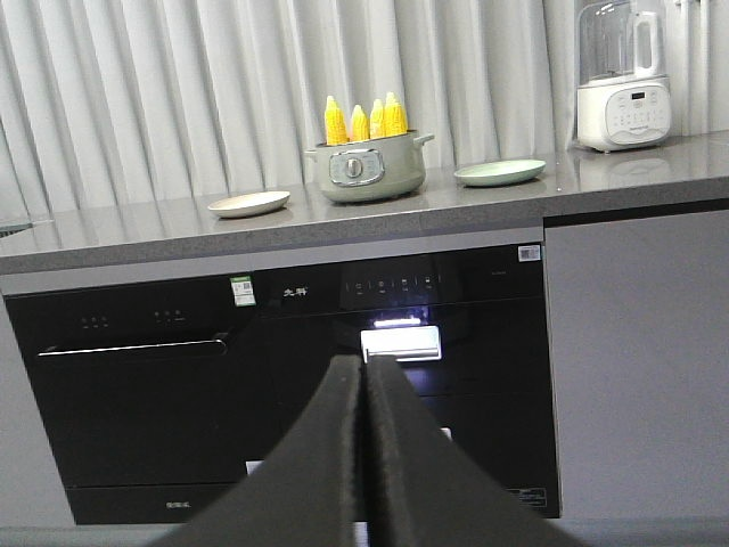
- Where along the depth axis is the surface at (494, 465), counting from the camera, in m? A rough figure will do. Digits only.
= 1.2
- Tell me the distance from the viewpoint to the surface at (546, 312). I need it in m. A rough figure will do. Digits only.
= 1.1
- Find the distance between the surface at (368, 114) and the camera. I need it in m. A rough figure will do. Digits only.
= 1.7
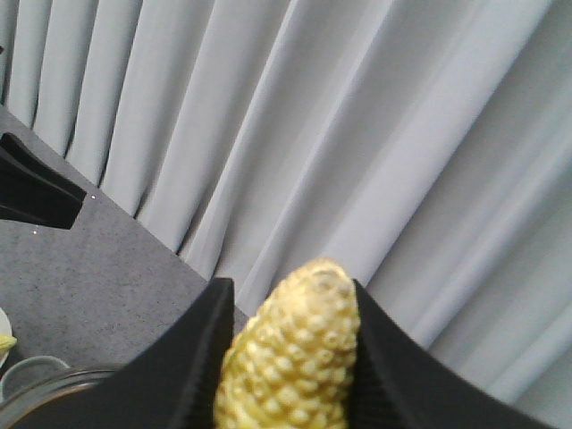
- Where along the depth axis is the surface at (546, 299), counting from the camera, in m? A rough figure will do. Digits only.
= 0.6
- Tell me the distance from the viewpoint to the surface at (152, 81). I need it in m. A rough figure will do. Digits only.
= 0.8
- Find the distance between the surface at (109, 85) and the camera. I need it in m. A rough figure will do. Digits only.
= 0.9
